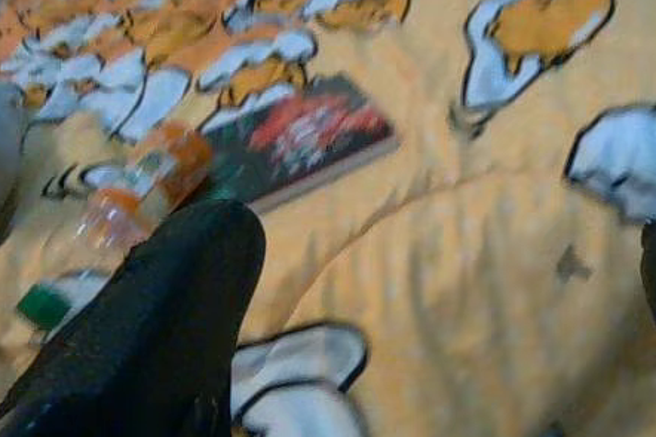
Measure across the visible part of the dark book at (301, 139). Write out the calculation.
Real size ≈ 16.4 cm
Edge pixels: (200, 191), (373, 104)
Apparent size = √((373 − 200)² + (191 − 104)²) = 194 px
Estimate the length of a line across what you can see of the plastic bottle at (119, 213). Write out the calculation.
Real size ≈ 17.9 cm
Edge pixels: (23, 317), (195, 133)
Apparent size = √((195 − 23)² + (317 − 133)²) = 252 px
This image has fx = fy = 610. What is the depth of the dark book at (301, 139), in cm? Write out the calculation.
Distance from the camera = focal length × real size / apparent size = 610 × 16.4 / 194 = 51.6 cm
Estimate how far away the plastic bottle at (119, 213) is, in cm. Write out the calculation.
Distance from the camera = focal length × real size / apparent size = 610 × 17.9 / 252 = 43.3 cm
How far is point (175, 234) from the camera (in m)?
0.08
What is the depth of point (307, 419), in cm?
39.3
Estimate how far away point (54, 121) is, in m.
0.62
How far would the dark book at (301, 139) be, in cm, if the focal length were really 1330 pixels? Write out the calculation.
Distance from the camera = focal length × real size / apparent size = 1330 × 16.4 / 194 = 112.4 cm
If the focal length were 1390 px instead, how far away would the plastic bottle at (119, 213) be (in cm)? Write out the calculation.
Distance from the camera = focal length × real size / apparent size = 1390 × 17.9 / 252 = 98.7 cm
